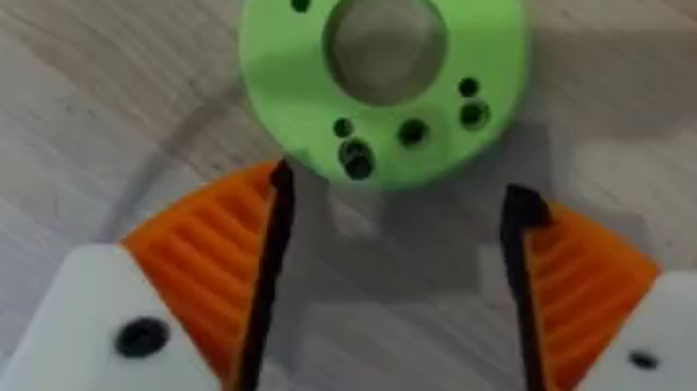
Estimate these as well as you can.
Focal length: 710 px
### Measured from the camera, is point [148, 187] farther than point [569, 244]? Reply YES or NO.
YES

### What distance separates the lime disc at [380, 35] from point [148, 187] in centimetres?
9.1

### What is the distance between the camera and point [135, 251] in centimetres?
17.0

